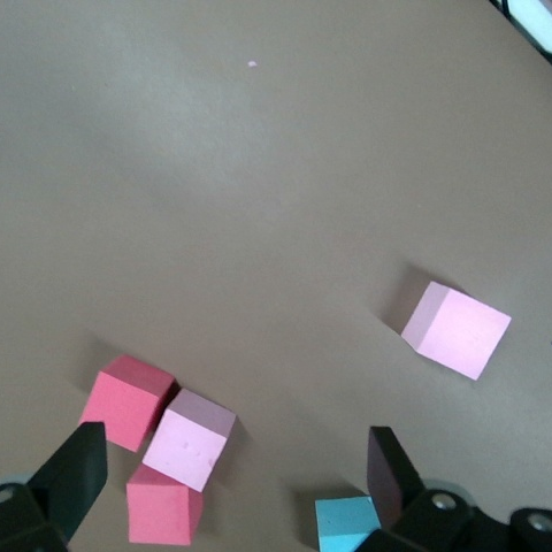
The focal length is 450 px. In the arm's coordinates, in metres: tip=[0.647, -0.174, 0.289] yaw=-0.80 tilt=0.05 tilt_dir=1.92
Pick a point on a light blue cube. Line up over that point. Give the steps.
Light blue cube: pixel (347, 520)
Where the gripper would land: (270, 322)
Offset right in the picture ~ 0.074 m
Offset up in the picture ~ -0.191 m
Picture right, in the arm's axes = (cos(yaw), sin(yaw)) = (cos(-0.80), sin(-0.80)) = (0.697, -0.717)
Picture up, in the arm's axes = (-sin(yaw), cos(yaw)) = (0.717, 0.697)
Move = offset right * picture right + offset up * picture up = 0.074 * (0.697, -0.717) + (-0.191) * (0.717, 0.697) = (-0.085, -0.186) m
Target = tip + move = (0.647, -0.174) + (-0.085, -0.186) = (0.562, -0.360) m
Distance to move = sqrt((-0.085)**2 + (-0.186)**2) = 0.205 m
Lined up to begin with (within 0.02 m)? 0.205 >= 0.02, so no
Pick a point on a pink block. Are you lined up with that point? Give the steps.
Pink block: pixel (128, 397)
Where the gripper would land: (270, 322)
Offset right in the picture ~ -0.130 m
Offset up in the picture ~ -0.059 m
Picture right, in the arm's axes = (cos(yaw), sin(yaw)) = (cos(-0.80), sin(-0.80)) = (0.697, -0.717)
Picture up, in the arm's axes = (-sin(yaw), cos(yaw)) = (0.717, 0.697)
Move = offset right * picture right + offset up * picture up = -0.130 * (0.697, -0.717) + (-0.059) * (0.717, 0.697) = (-0.133, 0.052) m
Target = tip + move = (0.647, -0.174) + (-0.133, 0.052) = (0.514, -0.122) m
Distance to move = sqrt((-0.133)**2 + 0.052**2) = 0.143 m
Lined up (within 0.02 m)? 0.143 >= 0.02, so no
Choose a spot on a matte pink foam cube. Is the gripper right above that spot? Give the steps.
Matte pink foam cube: pixel (452, 328)
Where the gripper would land: (270, 322)
Offset right in the picture ~ 0.161 m
Offset up in the picture ~ 0.004 m
Picture right, in the arm's axes = (cos(yaw), sin(yaw)) = (cos(-0.80), sin(-0.80)) = (0.697, -0.717)
Picture up, in the arm's axes = (-sin(yaw), cos(yaw)) = (0.717, 0.697)
Move = offset right * picture right + offset up * picture up = 0.161 * (0.697, -0.717) + 0.004 * (0.717, 0.697) = (0.115, -0.113) m
Target = tip + move = (0.647, -0.174) + (0.115, -0.113) = (0.762, -0.287) m
Distance to move = sqrt(0.115**2 + (-0.113)**2) = 0.161 m
Lined up (within 0.02 m)? 0.161 >= 0.02, so no
